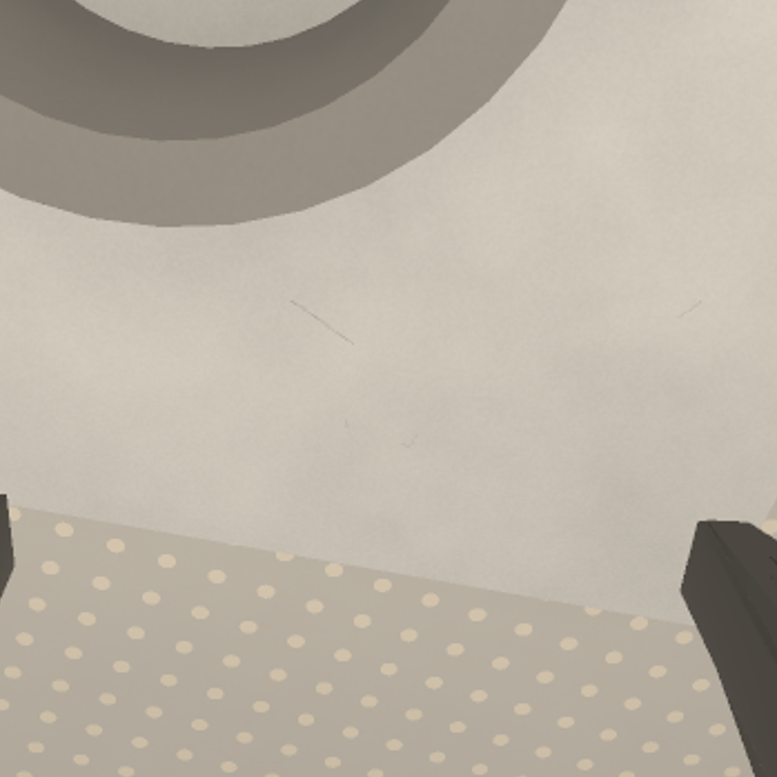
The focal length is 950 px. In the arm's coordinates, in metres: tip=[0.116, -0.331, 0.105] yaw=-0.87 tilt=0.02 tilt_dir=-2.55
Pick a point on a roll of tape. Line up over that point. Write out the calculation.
Roll of tape: at (85, 90)
Spot straight below the gripper: (341, 211)
Gap right in the picture ≈ -0.035 m
Gap up in the picture ≈ 0.030 m
Picture right, in the arm's axes = (cos(yaw), sin(yaw)) = (cos(-0.87), sin(-0.87)) = (0.645, -0.764)
Picture up, in the arm's axes = (-sin(yaw), cos(yaw)) = (0.764, 0.645)
Move = gap right * picture right + gap up * picture up = -0.035 * (0.645, -0.764) + 0.030 * (0.764, 0.645) = (0.000, 0.046) m
Target = tip + move = (0.116, -0.331) + (0.000, 0.046) = (0.116, -0.285) m
Length of the move = sqrt(0.000^2 + 0.046^2) = 0.046 m
Lined up before moving (within 0.02 m)? 0.046 >= 0.02, so no
